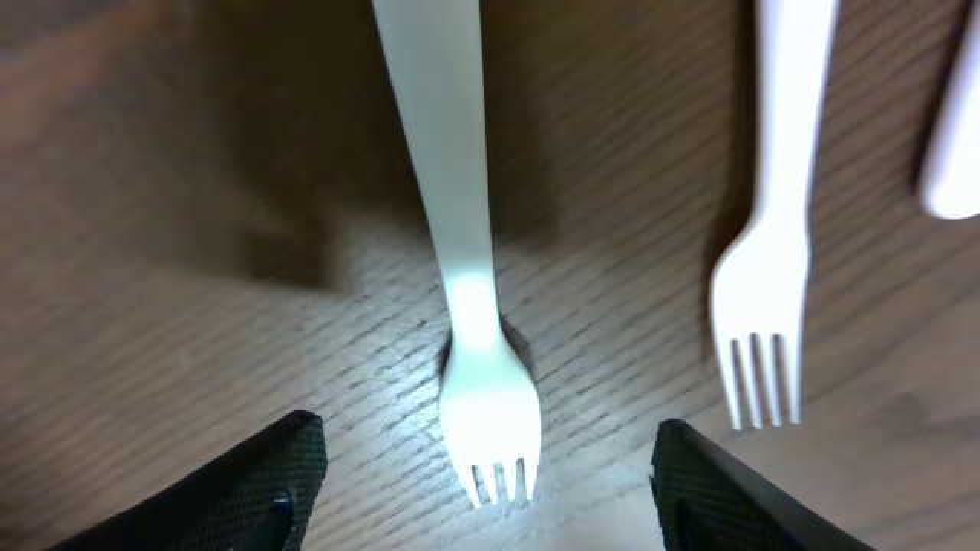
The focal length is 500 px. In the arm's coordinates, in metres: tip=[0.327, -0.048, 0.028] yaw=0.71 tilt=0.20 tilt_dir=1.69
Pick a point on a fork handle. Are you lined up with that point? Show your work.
Fork handle: at (793, 29)
Going straight down, the gripper lands at: (470, 370)
Gap right in the picture ≈ 0.072 m
Gap up in the picture ≈ 0.082 m
Picture right, in the arm's axes = (cos(yaw), sin(yaw)) = (cos(0.71), sin(0.71)) = (0.758, 0.652)
Picture up, in the arm's axes = (-sin(yaw), cos(yaw)) = (-0.652, 0.758)
Move = gap right × picture right + gap up × picture up = 0.072 × (0.758, 0.652) + 0.082 × (-0.652, 0.758) = (0.001, 0.109) m
Goal = tip + move = (0.327, -0.048) + (0.001, 0.109) = (0.328, 0.061) m
Length of the move = √(0.001² + 0.109²) = 0.109 m
Lined up (within 0.02 m)? 0.109 ≥ 0.02, so no
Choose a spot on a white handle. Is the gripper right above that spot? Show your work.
White handle: at (951, 167)
Going straight down, the gripper lands at: (470, 370)
Gap right in the picture ≈ 0.122 m
Gap up in the picture ≈ 0.052 m
Picture right, in the arm's axes = (cos(yaw), sin(yaw)) = (cos(0.71), sin(0.71)) = (0.758, 0.652)
Picture up, in the arm's axes = (-sin(yaw), cos(yaw)) = (-0.652, 0.758)
Move = gap right × picture right + gap up × picture up = 0.122 × (0.758, 0.652) + 0.052 × (-0.652, 0.758) = (0.059, 0.119) m
Goal = tip + move = (0.327, -0.048) + (0.059, 0.119) = (0.386, 0.071) m
Length of the move = √(0.059² + 0.119²) = 0.133 m
Lined up (within 0.02 m)? 0.133 ≥ 0.02, so no
